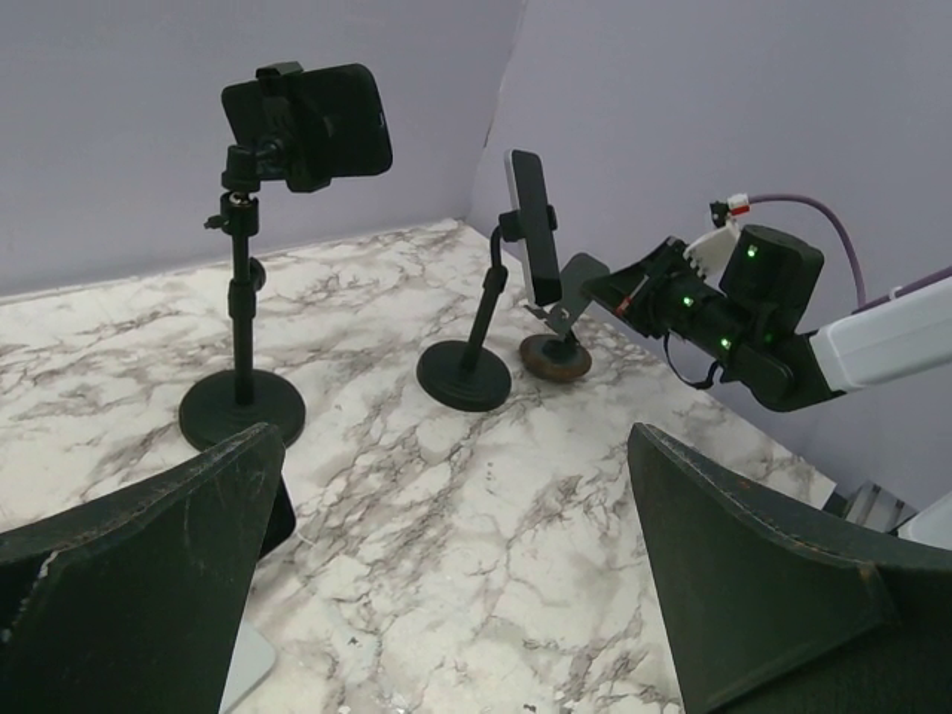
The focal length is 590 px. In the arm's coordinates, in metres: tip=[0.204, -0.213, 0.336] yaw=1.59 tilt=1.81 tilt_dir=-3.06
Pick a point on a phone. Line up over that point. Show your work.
Phone: at (524, 167)
Where the gripper would land: below the image
Error right in the image ≈ 0.061 m
Error up in the image ≈ 0.430 m
Image right, in the arm's axes = (cos(yaw), sin(yaw)) = (cos(1.59), sin(1.59)) = (-0.019, 1.000)
Image up, in the arm's axes = (-sin(yaw), cos(yaw)) = (-1.000, -0.019)
Move = error right × image right + error up × image up = 0.061 × (-0.019, 1.000) + 0.430 × (-1.000, -0.019) = (-0.431, 0.053) m
Target = tip + move = (0.204, -0.213) + (-0.431, 0.053) = (-0.227, -0.160) m
Length of the move = √((-0.431)² + 0.053²) = 0.434 m
Already lined up (within 0.02 m)? 0.434 ≥ 0.02, so no
